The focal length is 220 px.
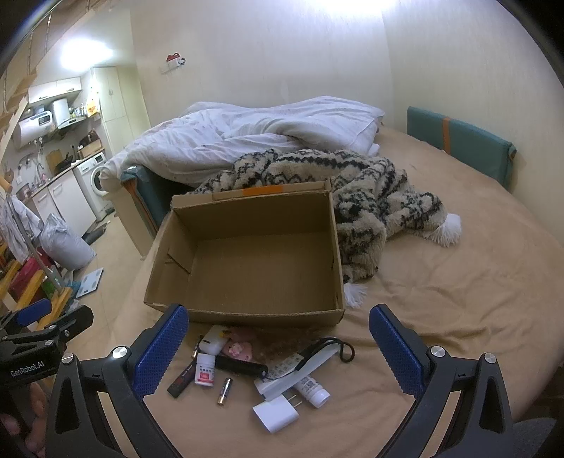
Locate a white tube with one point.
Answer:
[313,387]

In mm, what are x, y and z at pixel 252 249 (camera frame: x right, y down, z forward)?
(-62, 35, 397)

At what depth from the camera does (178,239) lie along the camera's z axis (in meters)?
0.36

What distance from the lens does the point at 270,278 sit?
1.165 ft

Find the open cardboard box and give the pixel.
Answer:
[247, 312]

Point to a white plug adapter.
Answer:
[276,412]

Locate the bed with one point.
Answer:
(441, 299)

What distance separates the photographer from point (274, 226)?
0.39 metres

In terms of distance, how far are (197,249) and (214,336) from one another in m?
0.19

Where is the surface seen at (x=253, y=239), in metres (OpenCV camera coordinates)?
(-0.061, 0.017, 0.410)

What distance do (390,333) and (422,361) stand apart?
0.97 inches

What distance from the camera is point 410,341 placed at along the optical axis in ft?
0.23

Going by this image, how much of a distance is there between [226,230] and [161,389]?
315mm

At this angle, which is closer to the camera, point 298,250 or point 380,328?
point 380,328

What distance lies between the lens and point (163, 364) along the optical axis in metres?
0.07

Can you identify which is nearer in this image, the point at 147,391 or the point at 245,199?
the point at 147,391

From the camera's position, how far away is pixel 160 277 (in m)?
0.30

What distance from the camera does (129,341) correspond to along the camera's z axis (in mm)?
283

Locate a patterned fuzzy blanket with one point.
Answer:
(370, 190)

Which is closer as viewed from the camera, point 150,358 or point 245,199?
point 150,358

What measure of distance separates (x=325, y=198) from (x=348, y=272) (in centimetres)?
12.7

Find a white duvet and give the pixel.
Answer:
[254, 134]

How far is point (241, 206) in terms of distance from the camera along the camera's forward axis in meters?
0.35
